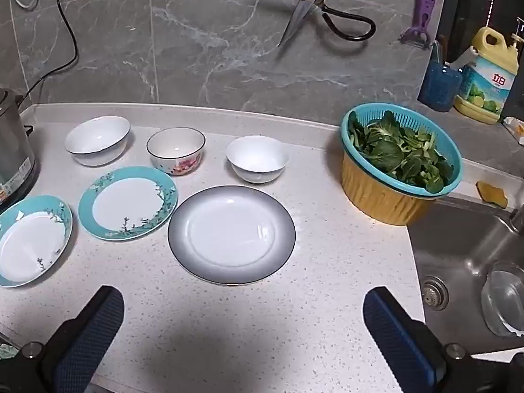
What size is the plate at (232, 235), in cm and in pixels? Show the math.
Actual size: about 19.5 cm
Edges: (168, 235), (295, 235)
Size in the image = 295 - 168 = 127 px
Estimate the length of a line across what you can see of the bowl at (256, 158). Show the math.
Actual size: about 11.7 cm
Edges: (228, 159), (287, 159)
Size in the image = 287 - 228 = 59 px
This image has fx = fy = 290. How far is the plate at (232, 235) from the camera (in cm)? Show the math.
Depth = focal length * actual size / size in the image = 290 * 19.5 / 127 = 44.5 cm
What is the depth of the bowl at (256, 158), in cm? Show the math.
Depth = focal length * actual size / size in the image = 290 * 11.7 / 59 = 57.5 cm
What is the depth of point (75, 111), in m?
0.672
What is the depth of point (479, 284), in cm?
66.5
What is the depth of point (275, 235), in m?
0.445
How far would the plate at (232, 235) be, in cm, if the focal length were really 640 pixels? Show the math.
Depth = focal length * actual size / size in the image = 640 * 19.5 / 127 = 98.3 cm
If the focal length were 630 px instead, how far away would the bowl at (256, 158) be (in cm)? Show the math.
Depth = focal length * actual size / size in the image = 630 * 11.7 / 59 = 124.9 cm
